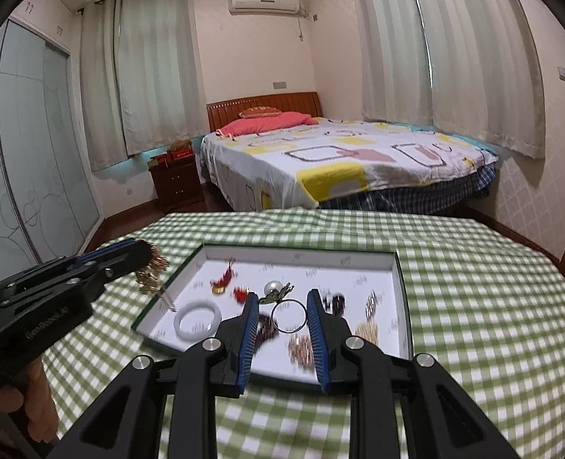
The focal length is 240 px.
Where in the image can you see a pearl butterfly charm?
(275,290)

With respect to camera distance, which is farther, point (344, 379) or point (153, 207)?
point (153, 207)

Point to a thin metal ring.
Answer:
[289, 316]

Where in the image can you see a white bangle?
(197, 319)

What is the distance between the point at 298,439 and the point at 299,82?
3.132 metres

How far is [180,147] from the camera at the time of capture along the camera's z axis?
201.3 cm

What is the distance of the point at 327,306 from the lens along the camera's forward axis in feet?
0.952

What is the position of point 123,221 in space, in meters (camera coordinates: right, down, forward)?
(-1.669, -0.104, 2.083)

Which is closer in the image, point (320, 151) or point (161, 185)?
point (320, 151)

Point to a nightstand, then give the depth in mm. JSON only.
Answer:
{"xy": [175, 181], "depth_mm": 2049}

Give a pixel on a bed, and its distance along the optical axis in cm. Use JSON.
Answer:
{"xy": [347, 162], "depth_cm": 66.9}

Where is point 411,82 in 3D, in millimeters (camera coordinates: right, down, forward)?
(979, -1137, 1351)

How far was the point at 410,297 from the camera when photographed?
28.1cm

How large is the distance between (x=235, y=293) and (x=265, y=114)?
2191mm

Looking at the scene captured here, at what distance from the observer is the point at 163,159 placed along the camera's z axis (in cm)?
195.5

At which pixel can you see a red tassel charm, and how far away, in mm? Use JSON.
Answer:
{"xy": [223, 280], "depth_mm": 359}

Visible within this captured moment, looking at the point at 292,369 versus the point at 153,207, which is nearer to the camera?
the point at 292,369

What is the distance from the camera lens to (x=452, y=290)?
274 mm

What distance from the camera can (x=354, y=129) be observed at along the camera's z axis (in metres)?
1.488

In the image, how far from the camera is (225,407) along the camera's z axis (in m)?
0.183

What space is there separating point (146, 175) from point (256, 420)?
2601 mm

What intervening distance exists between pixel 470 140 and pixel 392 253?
4.915 feet

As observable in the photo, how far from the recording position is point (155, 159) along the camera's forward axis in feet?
6.254
